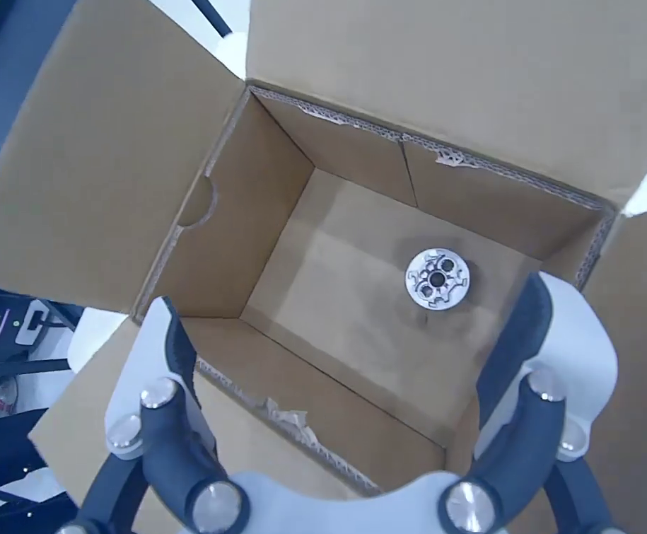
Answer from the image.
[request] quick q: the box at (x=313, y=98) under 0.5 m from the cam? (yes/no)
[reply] yes
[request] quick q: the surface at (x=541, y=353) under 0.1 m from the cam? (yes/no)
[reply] yes
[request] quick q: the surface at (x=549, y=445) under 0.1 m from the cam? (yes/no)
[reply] yes
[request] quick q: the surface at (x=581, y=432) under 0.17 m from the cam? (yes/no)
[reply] yes
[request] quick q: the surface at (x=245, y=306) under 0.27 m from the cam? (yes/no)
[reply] no
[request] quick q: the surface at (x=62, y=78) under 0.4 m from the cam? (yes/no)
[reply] yes
